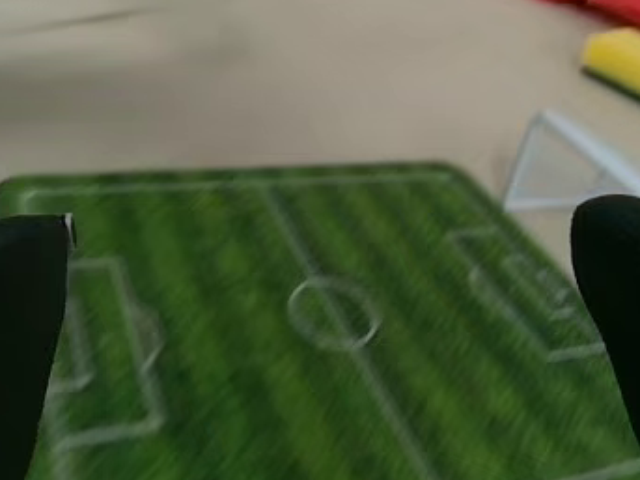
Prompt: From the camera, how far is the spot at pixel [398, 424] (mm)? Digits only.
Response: 236

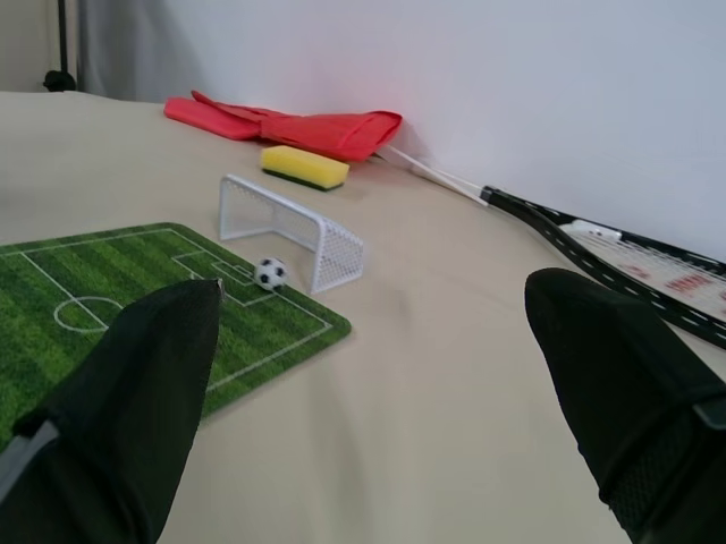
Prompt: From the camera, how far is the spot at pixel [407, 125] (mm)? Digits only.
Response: 804

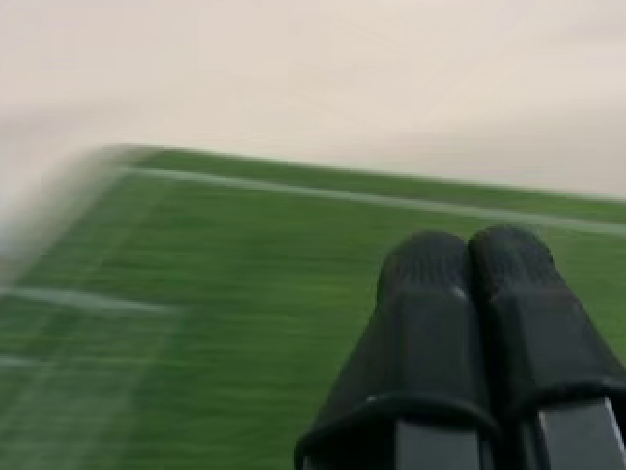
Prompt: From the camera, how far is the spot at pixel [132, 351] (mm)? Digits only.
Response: 158

